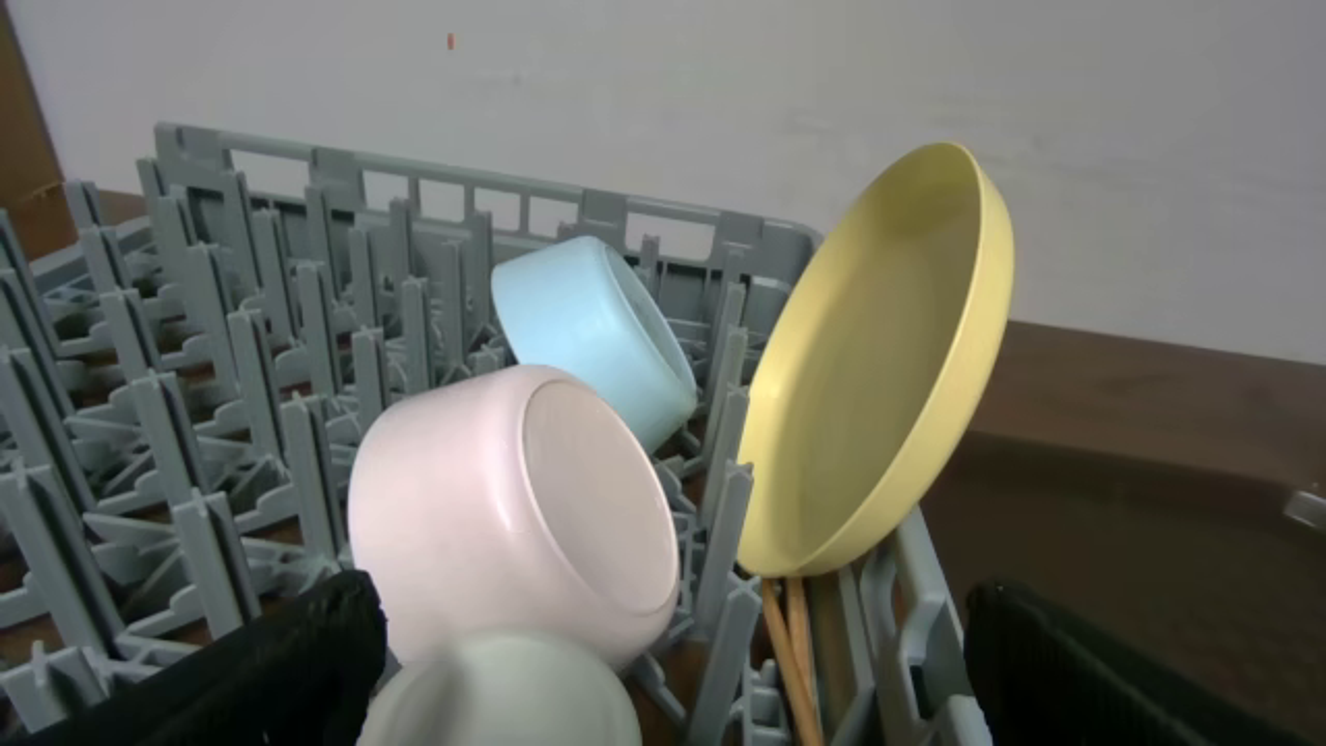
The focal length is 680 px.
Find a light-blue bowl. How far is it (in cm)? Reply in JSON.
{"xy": [583, 320], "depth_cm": 27.6}
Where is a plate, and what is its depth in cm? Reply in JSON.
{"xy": [881, 351], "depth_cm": 28.6}
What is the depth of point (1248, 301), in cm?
61.7
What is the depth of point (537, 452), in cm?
19.4
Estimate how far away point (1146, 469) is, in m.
0.44
